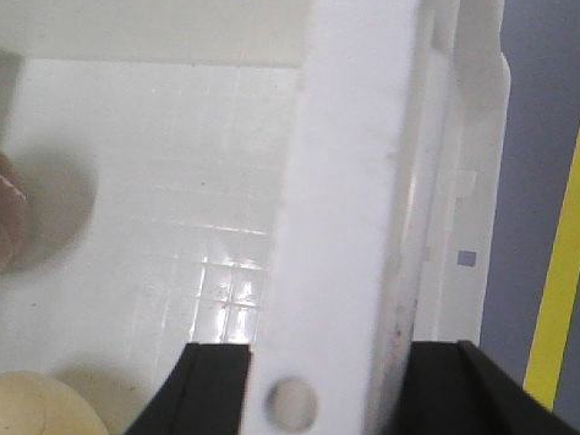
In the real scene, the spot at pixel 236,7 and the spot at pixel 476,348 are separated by 22.3 centimetres, point to point.
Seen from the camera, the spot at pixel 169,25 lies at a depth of 31.5 centimetres.
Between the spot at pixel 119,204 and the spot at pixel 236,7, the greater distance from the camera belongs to the spot at pixel 119,204.
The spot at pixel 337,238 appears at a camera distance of 7.7 centimetres.
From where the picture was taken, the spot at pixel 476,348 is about 10.6 centimetres away.
